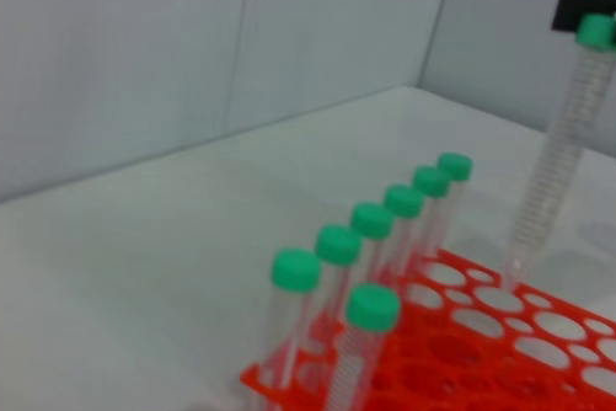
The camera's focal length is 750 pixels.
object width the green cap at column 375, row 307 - 20 mm
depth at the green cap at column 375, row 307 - 298 mm
